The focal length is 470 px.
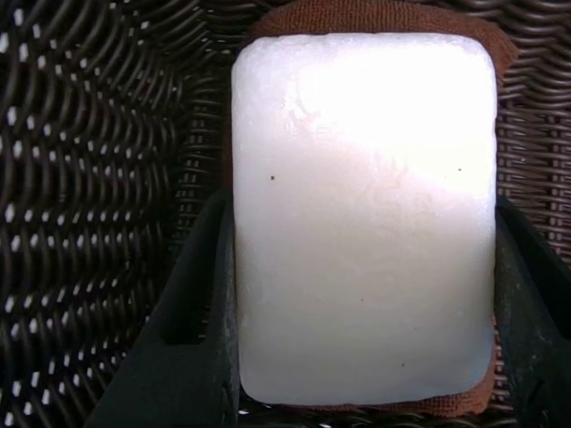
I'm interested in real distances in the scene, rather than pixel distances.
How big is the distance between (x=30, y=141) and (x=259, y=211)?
0.213 ft

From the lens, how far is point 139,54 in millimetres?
162

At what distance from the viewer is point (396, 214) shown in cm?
10.6

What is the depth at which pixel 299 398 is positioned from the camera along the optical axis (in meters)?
0.111

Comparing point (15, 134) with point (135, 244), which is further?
point (135, 244)

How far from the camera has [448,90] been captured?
0.106m

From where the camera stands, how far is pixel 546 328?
0.268ft

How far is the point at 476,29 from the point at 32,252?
142 millimetres

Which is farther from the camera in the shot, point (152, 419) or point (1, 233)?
point (1, 233)

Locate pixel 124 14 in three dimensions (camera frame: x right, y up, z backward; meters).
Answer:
(-0.050, 0.063, -0.151)

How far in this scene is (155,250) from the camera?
7.27 inches

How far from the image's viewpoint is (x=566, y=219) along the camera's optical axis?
17.8 cm

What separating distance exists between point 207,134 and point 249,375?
106 millimetres

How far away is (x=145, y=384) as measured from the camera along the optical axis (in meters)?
0.077

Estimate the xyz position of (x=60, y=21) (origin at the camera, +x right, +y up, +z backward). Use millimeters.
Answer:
(-60, 51, -129)

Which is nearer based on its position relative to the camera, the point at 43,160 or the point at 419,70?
the point at 419,70

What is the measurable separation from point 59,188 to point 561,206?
18.0 cm
